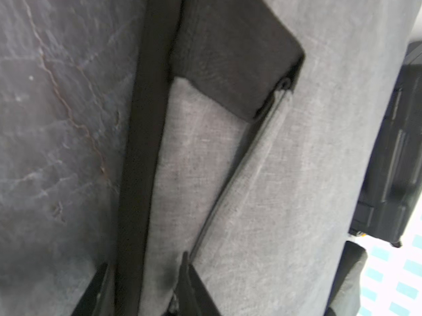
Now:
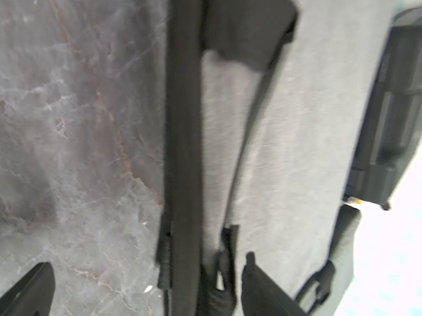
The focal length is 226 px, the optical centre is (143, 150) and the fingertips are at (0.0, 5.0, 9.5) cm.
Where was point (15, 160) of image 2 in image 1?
[2, 260]
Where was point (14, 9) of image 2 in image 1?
[5, 88]
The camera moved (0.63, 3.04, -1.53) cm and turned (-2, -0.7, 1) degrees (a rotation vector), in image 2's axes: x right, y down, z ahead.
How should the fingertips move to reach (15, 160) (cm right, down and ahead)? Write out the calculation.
In image 1: (2, 260)
Lens distortion: small
Corrected for the turn = (2, 260) rotated by (2, 0.7, -1) degrees = (10, 252)
Parallax in y = 252 - 160 = 92 px
Pixels from centre = 252 - 150 = 102 px
Depth = (focal length * move down - pixels from centre * move ahead) / parallax = (226 * 3.04 - 102 * (-1.53)) / 92 = (687.04 - (-156.06)) / 92 = 843.1 / 92 = 9.2 cm
Right of the camera = (x - centre x) * depth / focal length = (15 - 143) * 9.2 / 226 = -5.2 cm
Down from the camera = (y - centre y) * depth / focal length = (160 - 150) * 9.2 / 226 = 0.4 cm
From the fingertips = (right, down, depth) - fingertips = (-5.2, 0.4, 9.2) - (0.0, 5.0, 9.5) = (-5.2, -4.6, -0.3) cm
Between the fingers? no
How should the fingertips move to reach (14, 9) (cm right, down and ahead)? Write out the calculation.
In image 1: (5, 88)
Lens distortion: small
Corrected for the turn = (5, 88) rotated by (2, 0.7, -1) degrees = (6, 82)
Parallax in y = 82 - 9 = 73 px
Pixels from centre = 82 - 150 = -68 px
Depth = (focal length * move down - pixels from centre * move ahead) / parallax = (226 * 3.04 - (-68) * (-1.53)) / 73 = (687.04 - 104.04) / 73 = 583 / 73 = 8.0 cm
Right of the camera ≈ -4.6 cm
Down from the camera ≈ -4.7 cm
From the fingertips = (right, down, depth) - fingertips = (-4.6, -4.7, 8.0) - (0.0, 5.0, 9.5) = (-4.6, -9.7, -1.5) cm
Between the fingers? no
